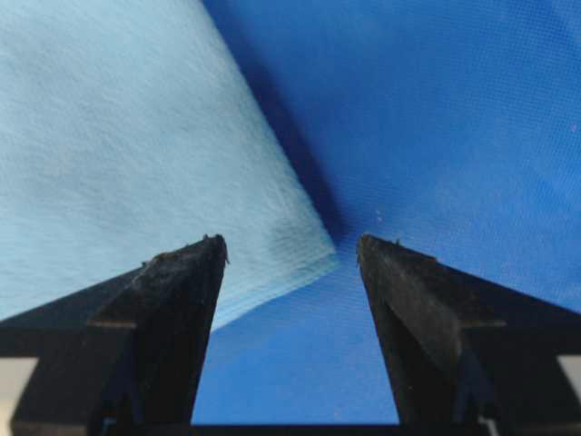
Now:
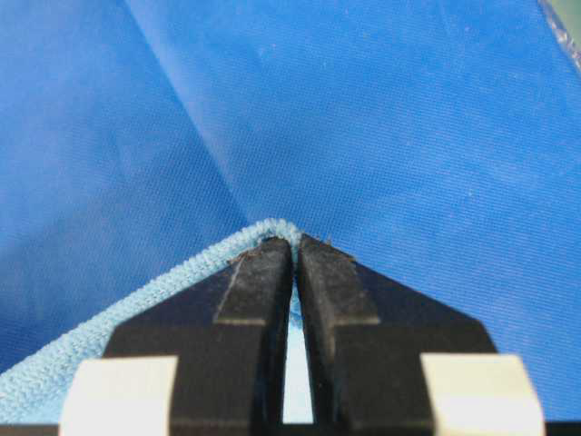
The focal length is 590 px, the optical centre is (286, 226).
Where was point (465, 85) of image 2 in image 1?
out of view
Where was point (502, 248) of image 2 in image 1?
out of view
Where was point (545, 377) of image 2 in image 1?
out of view
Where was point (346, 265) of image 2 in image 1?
on the gripper
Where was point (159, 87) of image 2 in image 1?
out of view
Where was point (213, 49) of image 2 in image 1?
out of view
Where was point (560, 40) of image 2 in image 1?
out of view
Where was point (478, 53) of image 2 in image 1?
out of view
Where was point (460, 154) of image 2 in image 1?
out of view
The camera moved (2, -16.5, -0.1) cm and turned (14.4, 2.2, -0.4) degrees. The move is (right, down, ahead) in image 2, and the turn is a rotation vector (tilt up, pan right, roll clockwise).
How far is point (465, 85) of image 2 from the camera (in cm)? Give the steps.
In image 1: out of view, so can't triangulate
Depth by eye ≈ 25.7 cm
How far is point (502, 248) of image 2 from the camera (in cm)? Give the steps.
In image 1: out of view, so can't triangulate
Depth by eye ≈ 24.5 cm
